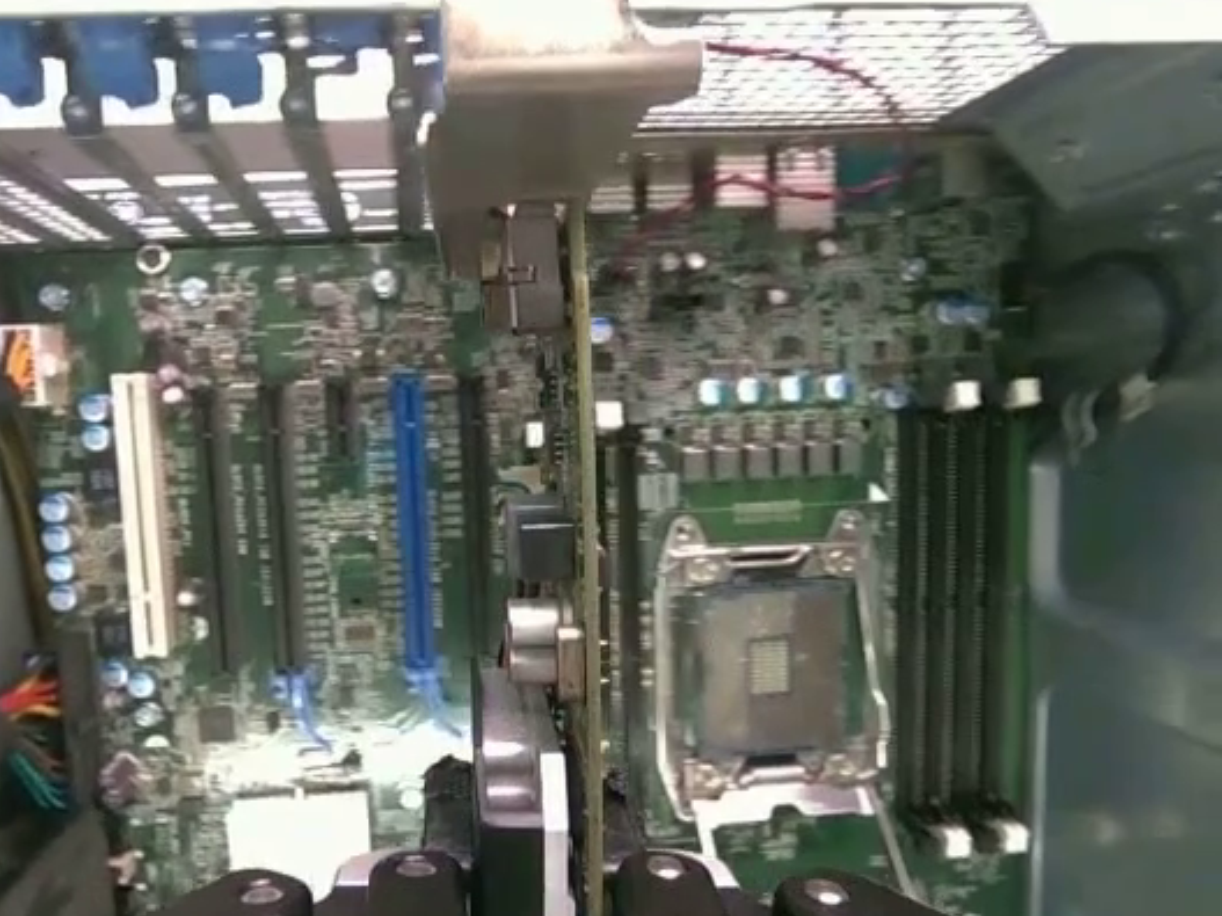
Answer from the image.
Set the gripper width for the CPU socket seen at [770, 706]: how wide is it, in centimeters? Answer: 7.6
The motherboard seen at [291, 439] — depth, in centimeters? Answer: 28.5
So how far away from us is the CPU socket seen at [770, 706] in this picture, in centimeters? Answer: 30.3
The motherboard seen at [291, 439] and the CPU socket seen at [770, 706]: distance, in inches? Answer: 7.1
